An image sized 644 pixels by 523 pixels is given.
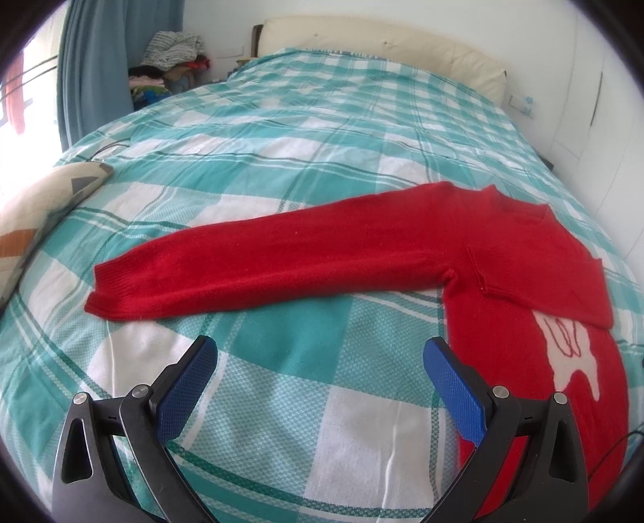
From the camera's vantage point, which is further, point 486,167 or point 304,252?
point 486,167

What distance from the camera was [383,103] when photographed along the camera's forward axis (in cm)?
79.2

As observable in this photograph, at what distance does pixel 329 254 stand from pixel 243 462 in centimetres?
17.0

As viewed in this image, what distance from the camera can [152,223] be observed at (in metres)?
0.22

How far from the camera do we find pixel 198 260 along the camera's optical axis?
7.50 inches

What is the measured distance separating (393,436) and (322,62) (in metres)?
1.52

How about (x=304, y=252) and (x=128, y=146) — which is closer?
(x=304, y=252)

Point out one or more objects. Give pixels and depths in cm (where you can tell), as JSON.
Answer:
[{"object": "patterned pillow", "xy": [36, 209]}, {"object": "small red sweater", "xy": [523, 257], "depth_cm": 23.1}, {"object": "cream headboard", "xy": [382, 44]}]

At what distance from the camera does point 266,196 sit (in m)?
0.26

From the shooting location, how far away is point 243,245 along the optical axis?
8.07 inches

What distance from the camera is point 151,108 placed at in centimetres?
62.7

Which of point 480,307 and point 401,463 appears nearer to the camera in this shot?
point 401,463

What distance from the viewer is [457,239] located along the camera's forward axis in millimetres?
238

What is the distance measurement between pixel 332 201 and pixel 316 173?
62 mm

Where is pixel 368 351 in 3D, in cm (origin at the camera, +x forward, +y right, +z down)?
(15.7, 3.3, 5.6)

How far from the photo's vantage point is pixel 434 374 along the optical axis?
3.77 inches

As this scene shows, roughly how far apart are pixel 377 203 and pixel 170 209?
9.18 inches

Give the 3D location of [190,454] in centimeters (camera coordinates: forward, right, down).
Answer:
(9.8, -7.3, 10.7)
